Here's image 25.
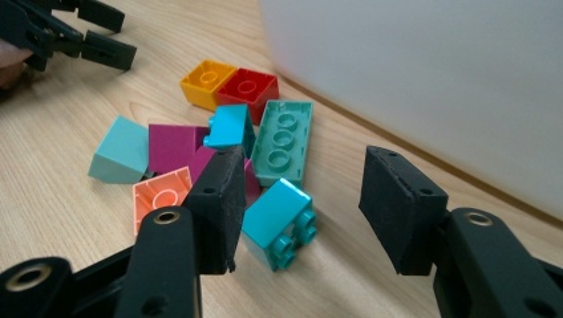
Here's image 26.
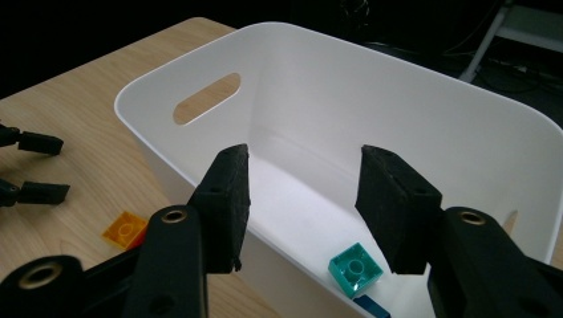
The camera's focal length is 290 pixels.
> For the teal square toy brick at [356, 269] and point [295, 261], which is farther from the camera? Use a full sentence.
Between the teal square toy brick at [356, 269] and point [295, 261], the more distant from the lens is the teal square toy brick at [356, 269].
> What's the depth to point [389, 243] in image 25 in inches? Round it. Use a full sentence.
The camera sees point [389, 243] in image 25 at a depth of 3 inches.
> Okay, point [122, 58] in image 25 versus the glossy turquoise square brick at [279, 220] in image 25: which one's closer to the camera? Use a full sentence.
Looking at point [122, 58] in image 25 and the glossy turquoise square brick at [279, 220] in image 25, what sits nearer the lens is the glossy turquoise square brick at [279, 220] in image 25.
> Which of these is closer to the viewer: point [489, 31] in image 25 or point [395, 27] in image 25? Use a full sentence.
Between point [489, 31] in image 25 and point [395, 27] in image 25, the one closer to the camera is point [489, 31] in image 25.
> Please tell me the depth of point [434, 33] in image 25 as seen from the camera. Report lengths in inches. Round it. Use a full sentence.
Seen from the camera, point [434, 33] in image 25 lies at a depth of 5 inches.
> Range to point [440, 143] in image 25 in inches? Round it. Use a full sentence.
From where the picture was taken, point [440, 143] in image 25 is about 6 inches away.
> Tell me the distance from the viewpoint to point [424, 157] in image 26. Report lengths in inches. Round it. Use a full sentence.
The depth of point [424, 157] in image 26 is 10 inches.
